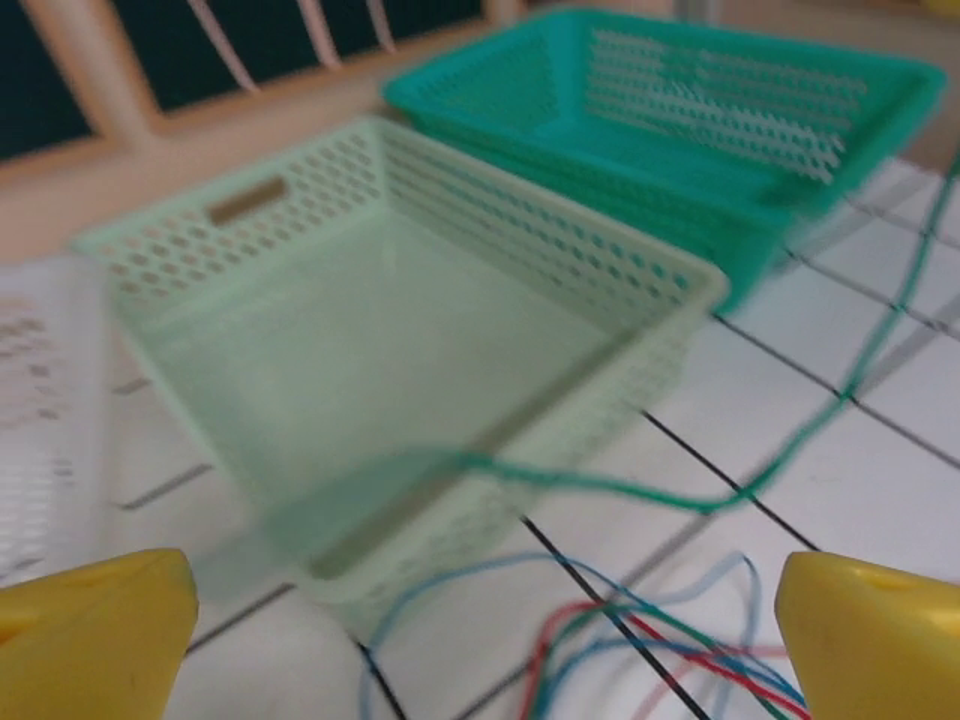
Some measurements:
Q1. Pretend the robot grabs the pale green basket seen at <368, 296> and brings it to the white basket seen at <51, 314>. Does the gripper carry it left or right in the frame?
A1. Left.

Q2. Would the fingertips end up beyond the white basket seen at <51, 314> if the gripper moved forward exactly 10 centimetres? Yes or no?
A2. No.

